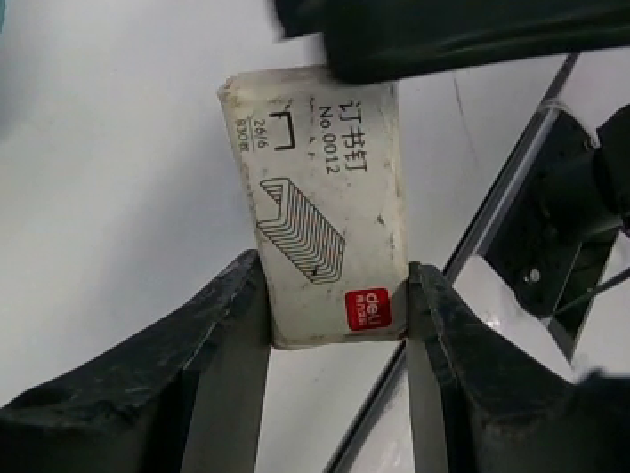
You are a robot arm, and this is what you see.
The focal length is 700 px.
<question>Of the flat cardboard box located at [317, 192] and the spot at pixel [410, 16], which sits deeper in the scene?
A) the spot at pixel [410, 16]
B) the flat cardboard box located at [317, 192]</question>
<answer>B) the flat cardboard box located at [317, 192]</answer>
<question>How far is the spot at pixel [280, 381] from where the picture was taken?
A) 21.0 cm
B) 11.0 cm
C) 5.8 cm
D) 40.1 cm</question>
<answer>D) 40.1 cm</answer>
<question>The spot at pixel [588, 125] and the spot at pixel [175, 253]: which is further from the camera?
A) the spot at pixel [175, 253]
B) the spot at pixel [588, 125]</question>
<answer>B) the spot at pixel [588, 125]</answer>
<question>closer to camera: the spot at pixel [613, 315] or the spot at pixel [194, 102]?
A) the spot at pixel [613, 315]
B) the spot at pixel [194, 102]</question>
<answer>B) the spot at pixel [194, 102]</answer>
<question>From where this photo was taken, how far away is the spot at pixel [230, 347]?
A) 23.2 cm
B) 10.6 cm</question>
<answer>B) 10.6 cm</answer>
